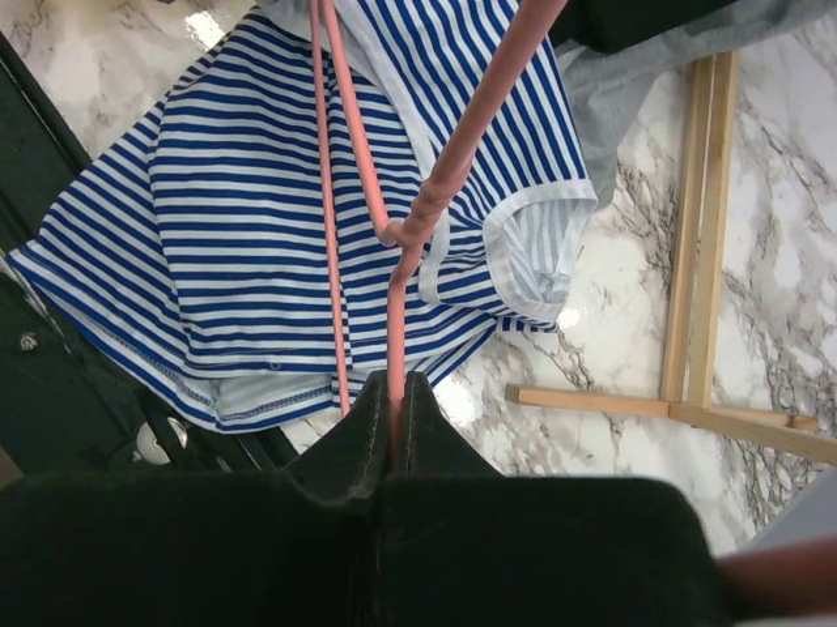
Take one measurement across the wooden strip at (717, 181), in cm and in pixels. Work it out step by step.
True size ≈ 26.7 cm
Edges: (698, 405), (728, 52)
Size in the image = √((728 - 698)² + (405 - 52)²) = 354 px
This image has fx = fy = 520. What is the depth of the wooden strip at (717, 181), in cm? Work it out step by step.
Distance = focal length × true size / size in the image = 520 × 26.7 / 354 = 39.2 cm
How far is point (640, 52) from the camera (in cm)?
36.1
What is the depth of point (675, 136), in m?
0.420
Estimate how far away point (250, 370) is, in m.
0.310
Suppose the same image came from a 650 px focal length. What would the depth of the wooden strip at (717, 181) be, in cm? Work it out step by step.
Distance = focal length × true size / size in the image = 650 × 26.7 / 354 = 49.0 cm
